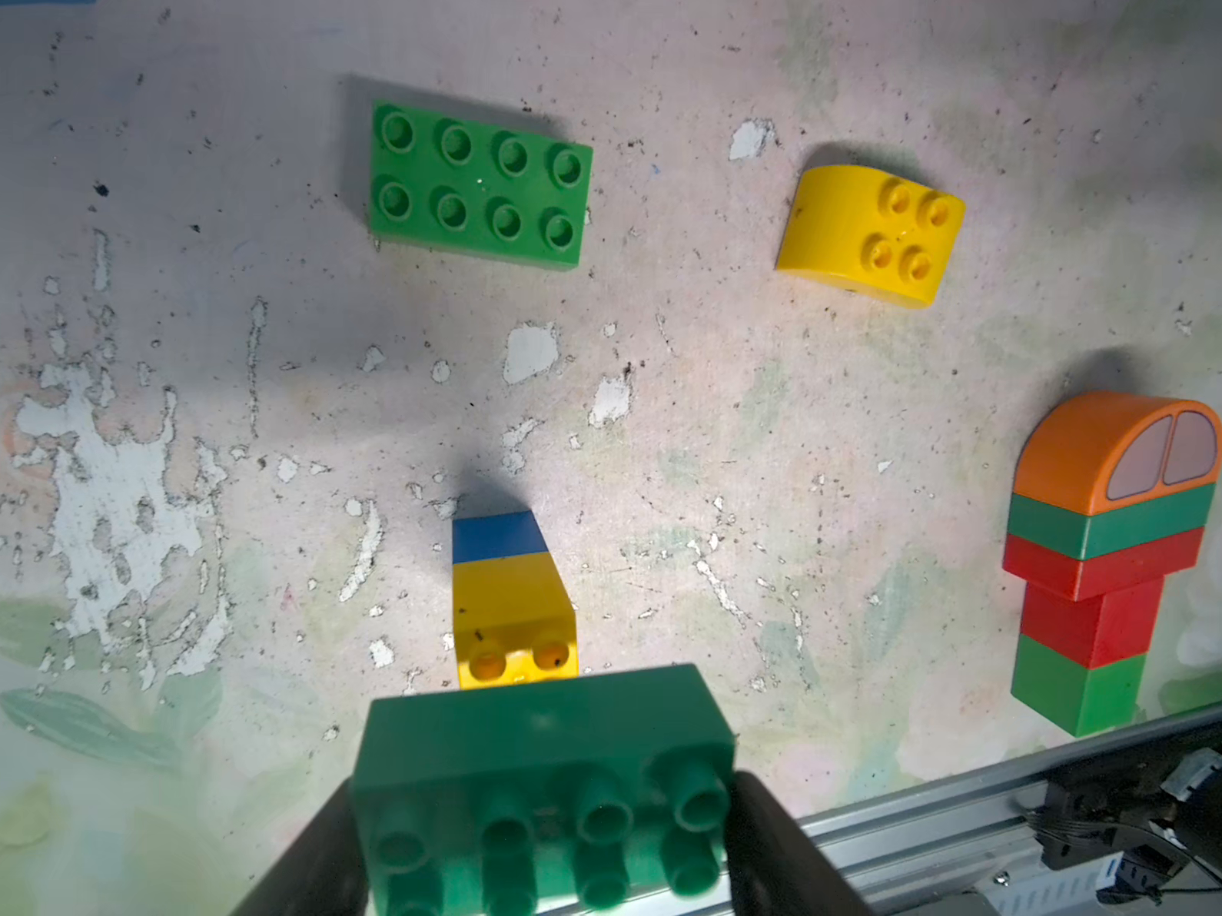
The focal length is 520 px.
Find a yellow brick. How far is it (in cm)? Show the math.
Location: (869, 232)
Edges: (792, 209), (949, 255)
Size in pixels = √((949 - 792)² + (255 - 209)²) = 164 px
Actual size ≈ 5.8 cm
Depth = focal length · actual size / size in pixels = 520 · 5.8 / 164 = 18.4 cm
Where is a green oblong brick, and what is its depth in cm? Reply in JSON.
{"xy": [1084, 699], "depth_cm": 24.2}
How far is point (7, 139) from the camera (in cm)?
14.4
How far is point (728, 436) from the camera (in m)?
0.207
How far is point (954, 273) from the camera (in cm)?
20.3
